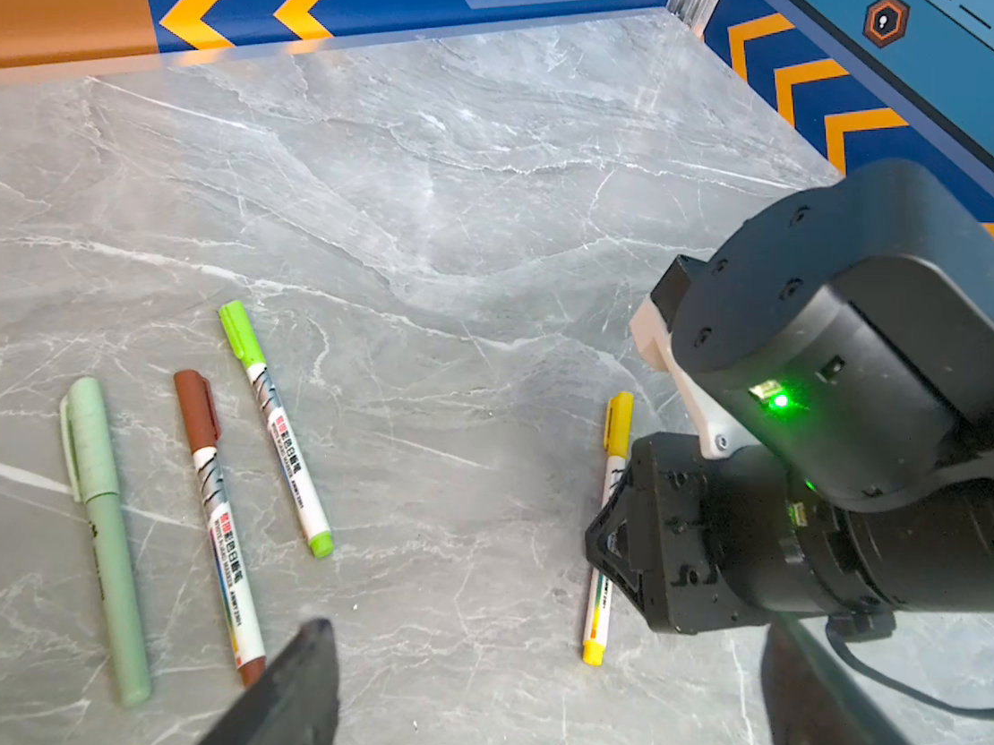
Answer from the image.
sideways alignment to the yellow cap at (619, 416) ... 0.038 meters right
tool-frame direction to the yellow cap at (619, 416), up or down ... down
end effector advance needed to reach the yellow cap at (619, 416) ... 0.234 meters
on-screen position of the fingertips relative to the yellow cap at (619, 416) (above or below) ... below
